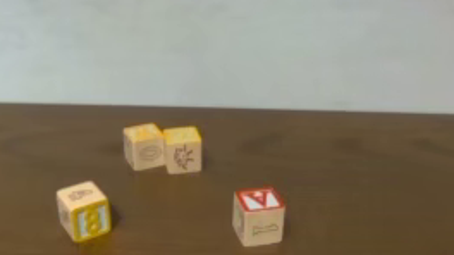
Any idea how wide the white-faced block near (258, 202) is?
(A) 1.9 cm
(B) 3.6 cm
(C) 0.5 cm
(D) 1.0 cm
B
